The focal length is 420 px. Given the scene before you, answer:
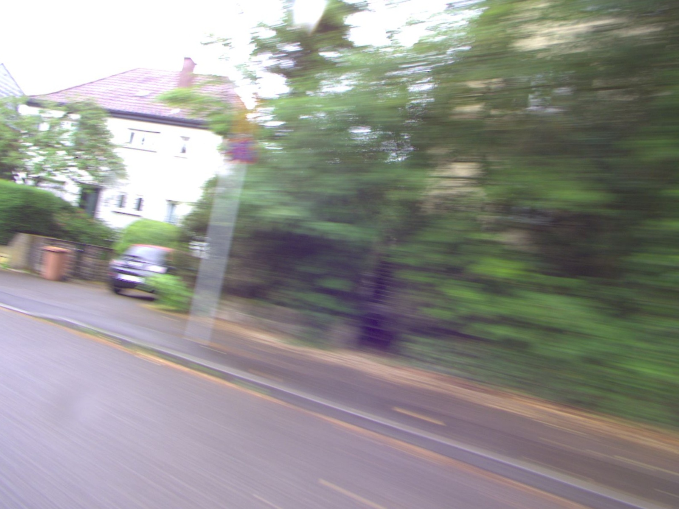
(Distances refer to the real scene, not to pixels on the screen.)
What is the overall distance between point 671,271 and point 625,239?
140cm

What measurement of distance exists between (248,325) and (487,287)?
4696 mm

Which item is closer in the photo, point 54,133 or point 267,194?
point 267,194

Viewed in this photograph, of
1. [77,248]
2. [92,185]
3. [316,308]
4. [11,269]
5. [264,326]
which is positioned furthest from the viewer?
[92,185]

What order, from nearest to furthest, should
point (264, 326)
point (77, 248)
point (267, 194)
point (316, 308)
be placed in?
point (267, 194), point (316, 308), point (264, 326), point (77, 248)

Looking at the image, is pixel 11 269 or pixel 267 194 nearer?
pixel 267 194

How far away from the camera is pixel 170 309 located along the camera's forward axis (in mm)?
9265

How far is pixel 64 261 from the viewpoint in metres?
11.7

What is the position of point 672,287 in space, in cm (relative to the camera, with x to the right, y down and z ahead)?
(417, 40, 543)

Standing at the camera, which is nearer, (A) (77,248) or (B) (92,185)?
(A) (77,248)

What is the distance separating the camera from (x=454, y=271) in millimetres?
7336

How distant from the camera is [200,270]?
909cm

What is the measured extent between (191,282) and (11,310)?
10.9 ft

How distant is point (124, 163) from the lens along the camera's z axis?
1518cm

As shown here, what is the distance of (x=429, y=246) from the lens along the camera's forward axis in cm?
647

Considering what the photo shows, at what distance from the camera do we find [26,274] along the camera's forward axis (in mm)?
11767

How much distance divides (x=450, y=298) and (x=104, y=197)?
17.3 meters

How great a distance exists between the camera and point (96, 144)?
1490 centimetres

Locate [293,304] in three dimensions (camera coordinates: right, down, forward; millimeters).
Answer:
(-904, 942, 8071)

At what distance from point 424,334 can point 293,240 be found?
3011mm

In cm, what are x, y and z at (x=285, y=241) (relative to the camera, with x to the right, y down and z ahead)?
(-106, -25, 817)

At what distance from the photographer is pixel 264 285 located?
819cm

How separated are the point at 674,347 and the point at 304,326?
5.49 m
